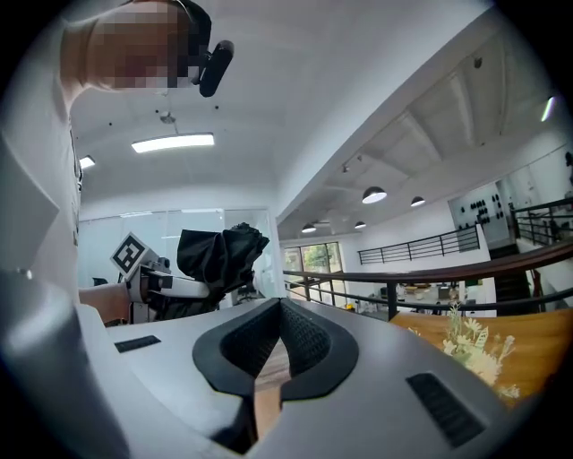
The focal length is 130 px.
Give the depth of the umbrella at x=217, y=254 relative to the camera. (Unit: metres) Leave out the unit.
0.19
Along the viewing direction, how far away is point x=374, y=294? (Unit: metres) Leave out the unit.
6.40
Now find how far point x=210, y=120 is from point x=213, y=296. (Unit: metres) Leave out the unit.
2.81
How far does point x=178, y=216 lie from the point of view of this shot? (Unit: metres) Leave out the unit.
2.15
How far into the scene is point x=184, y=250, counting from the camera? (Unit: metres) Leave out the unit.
0.19
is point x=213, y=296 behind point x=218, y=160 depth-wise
No
